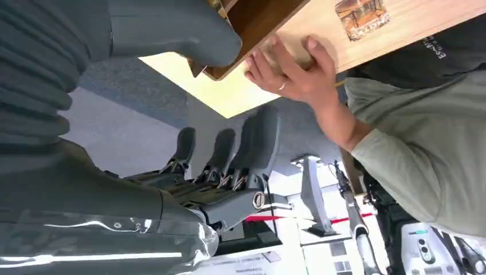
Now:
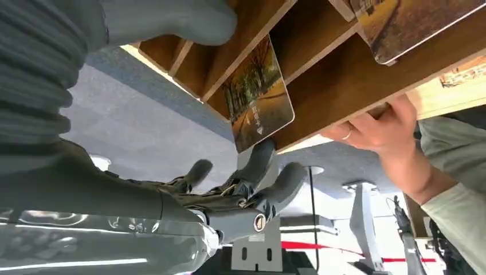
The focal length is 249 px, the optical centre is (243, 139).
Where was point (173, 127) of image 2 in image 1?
[117, 120]
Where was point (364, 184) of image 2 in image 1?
[309, 157]
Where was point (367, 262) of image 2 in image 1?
[318, 226]
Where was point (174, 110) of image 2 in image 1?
[116, 102]
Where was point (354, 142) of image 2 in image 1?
[289, 92]
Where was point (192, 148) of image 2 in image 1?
[141, 141]
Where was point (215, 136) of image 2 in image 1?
[163, 126]
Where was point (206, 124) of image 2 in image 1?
[153, 113]
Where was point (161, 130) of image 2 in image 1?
[103, 125]
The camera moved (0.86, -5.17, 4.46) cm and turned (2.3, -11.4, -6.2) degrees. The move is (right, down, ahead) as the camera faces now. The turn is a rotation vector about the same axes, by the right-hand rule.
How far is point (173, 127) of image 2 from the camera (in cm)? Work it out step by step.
Match in image 1: (117, 120)
Lens distortion: small
Without the rotation = (117, 120) rotated by (-2.3, 11.4, 6.2) degrees = (176, 121)
Parallax in y = 121 - 127 = -6 px, too small to triangulate
Depth ≈ 210.3 cm
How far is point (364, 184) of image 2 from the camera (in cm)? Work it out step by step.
Match in image 1: (309, 157)
Lens distortion: small
Without the rotation = (309, 157) rotated by (-2.3, 11.4, 6.2) degrees = (363, 179)
Parallax in y = 179 - 184 = -5 px, too small to triangulate
Depth ≈ 339.6 cm
